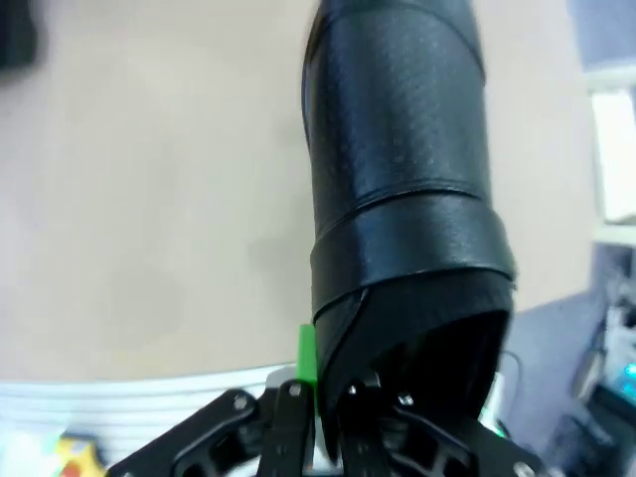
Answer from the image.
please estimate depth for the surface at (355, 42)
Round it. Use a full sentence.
From the viewpoint of this photo, the surface at (355, 42) is 4in away.
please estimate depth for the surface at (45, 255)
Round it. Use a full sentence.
From the viewpoint of this photo, the surface at (45, 255) is 12in away.
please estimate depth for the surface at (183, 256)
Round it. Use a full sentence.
From the viewpoint of this photo, the surface at (183, 256) is 13in away.
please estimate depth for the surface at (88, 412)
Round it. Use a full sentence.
From the viewpoint of this photo, the surface at (88, 412) is 19in away.
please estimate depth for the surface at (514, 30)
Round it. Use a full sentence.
From the viewpoint of this photo, the surface at (514, 30) is 13in away.
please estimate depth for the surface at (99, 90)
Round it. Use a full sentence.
From the viewpoint of this photo, the surface at (99, 90) is 11in away.
